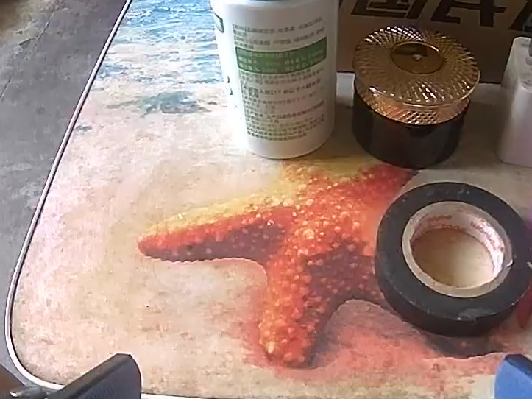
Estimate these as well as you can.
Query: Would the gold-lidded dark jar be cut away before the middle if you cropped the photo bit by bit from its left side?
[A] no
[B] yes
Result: A
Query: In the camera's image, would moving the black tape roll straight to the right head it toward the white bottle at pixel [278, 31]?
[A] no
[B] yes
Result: A
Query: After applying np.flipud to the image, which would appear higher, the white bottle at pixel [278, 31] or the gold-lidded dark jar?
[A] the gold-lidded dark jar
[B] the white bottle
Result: A
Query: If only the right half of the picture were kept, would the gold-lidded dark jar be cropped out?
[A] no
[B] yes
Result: A
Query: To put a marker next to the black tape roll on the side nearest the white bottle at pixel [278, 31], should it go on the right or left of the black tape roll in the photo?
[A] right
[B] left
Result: B
